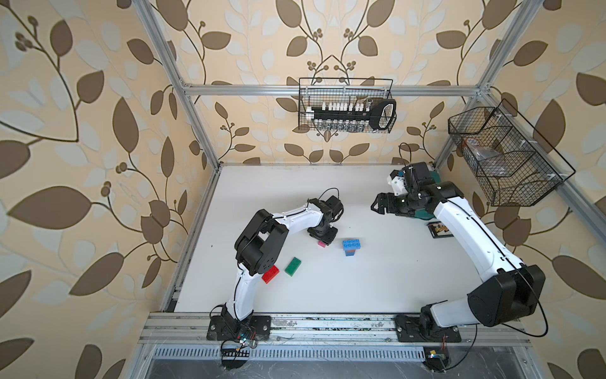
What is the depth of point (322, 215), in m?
0.69
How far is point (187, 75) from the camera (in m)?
0.91
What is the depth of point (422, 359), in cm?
70.7
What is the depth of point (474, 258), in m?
0.47
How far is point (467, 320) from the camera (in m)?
0.53
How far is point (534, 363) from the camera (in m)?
0.70
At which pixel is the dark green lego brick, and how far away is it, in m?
(294, 264), 0.878 m
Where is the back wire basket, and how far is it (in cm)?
(313, 92), 92.6 cm
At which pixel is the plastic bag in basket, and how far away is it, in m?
(490, 161), 0.710 m
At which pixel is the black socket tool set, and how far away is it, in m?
(374, 114), 0.848 m
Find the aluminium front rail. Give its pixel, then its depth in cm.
(154, 329), 76.5 cm
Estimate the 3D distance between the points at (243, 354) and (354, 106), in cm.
90.6
